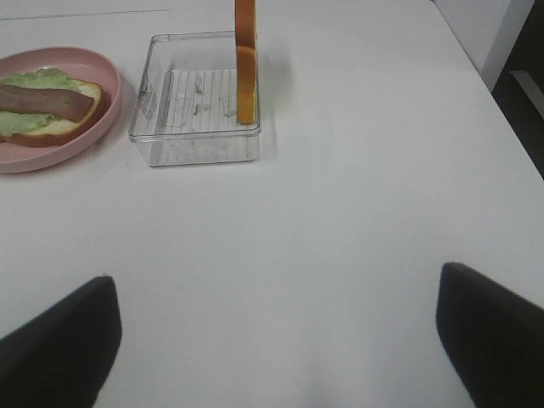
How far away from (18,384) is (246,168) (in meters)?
0.381

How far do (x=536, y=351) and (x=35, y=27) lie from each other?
2.508ft

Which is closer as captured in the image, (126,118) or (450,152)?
(450,152)

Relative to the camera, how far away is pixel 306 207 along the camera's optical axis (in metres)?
0.414

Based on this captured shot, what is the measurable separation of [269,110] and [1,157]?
0.298m

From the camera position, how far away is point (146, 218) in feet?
1.351

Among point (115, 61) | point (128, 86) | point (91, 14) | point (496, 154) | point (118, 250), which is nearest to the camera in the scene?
point (118, 250)

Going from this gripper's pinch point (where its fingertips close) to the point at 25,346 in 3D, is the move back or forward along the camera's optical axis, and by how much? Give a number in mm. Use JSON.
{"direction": "back", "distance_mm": 38}

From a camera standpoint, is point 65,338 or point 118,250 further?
point 118,250

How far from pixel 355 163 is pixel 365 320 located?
172 millimetres

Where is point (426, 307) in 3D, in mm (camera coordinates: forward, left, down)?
(345, -124, 95)

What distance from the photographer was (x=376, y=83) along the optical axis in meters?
0.537

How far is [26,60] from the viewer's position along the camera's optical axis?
0.559 metres

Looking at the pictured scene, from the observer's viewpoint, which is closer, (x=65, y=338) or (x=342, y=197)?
(x=65, y=338)

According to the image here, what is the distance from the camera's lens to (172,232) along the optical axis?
400 mm

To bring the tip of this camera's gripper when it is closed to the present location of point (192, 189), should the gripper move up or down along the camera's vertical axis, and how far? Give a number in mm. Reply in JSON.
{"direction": "up", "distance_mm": 31}

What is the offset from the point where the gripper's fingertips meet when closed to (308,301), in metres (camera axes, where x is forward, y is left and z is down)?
(0.231, -0.030, 0.061)

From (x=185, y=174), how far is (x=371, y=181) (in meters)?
0.193

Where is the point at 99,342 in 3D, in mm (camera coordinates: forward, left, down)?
(106, 43, 38)

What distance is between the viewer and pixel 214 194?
0.429 metres

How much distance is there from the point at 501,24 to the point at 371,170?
0.240 meters

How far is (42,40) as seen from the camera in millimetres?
635

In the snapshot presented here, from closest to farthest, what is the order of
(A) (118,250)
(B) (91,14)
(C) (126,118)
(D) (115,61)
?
(A) (118,250) → (C) (126,118) → (D) (115,61) → (B) (91,14)

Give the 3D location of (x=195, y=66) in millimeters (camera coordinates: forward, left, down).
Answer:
(568, 102, -163)

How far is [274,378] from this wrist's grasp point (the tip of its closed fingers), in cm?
22.1

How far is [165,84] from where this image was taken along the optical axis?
0.541 meters

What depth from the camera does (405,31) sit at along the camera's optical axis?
611mm
